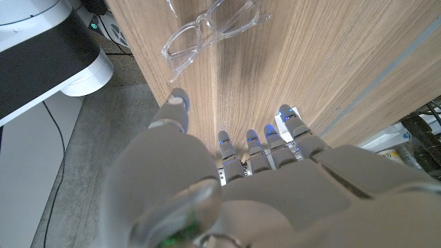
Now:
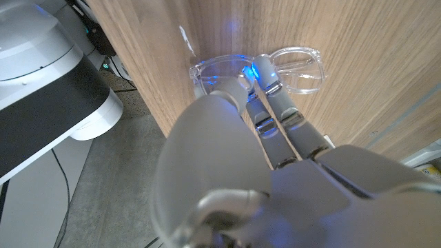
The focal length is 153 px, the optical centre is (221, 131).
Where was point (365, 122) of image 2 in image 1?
[328, 97]
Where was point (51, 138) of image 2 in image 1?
[44, 89]
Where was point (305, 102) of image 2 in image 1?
[274, 72]
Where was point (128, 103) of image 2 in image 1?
[118, 69]
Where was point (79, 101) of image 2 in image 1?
[70, 56]
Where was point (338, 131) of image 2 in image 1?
[306, 105]
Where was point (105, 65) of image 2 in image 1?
[93, 25]
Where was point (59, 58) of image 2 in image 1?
[49, 9]
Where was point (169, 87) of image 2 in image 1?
[154, 43]
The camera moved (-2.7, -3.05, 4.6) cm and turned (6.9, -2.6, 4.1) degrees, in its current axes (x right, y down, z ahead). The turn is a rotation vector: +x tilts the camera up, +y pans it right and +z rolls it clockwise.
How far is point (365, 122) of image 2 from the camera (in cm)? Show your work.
Match in image 1: (328, 97)
Lens distortion: small
Corrected for the turn = (328, 97) rotated by (-6.9, 2.6, -4.1) degrees = (334, 107)
Disparity in x = 334 - 365 = -31 px
Pixels from centre = 334 - 221 = 113 px
Depth = (focal length × move right - pixels from centre × move ahead) / disparity = (153 × (-2.7) - 113 × 4.6) / (-31) = (-413.1 - 519.8) / (-31) = -932.9 / (-31) = 30.1 cm
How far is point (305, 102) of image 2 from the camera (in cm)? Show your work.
Match in image 1: (274, 72)
Lens distortion: small, but non-square pixels can throw off triangulation
Estimated depth ≈ 23.2 cm
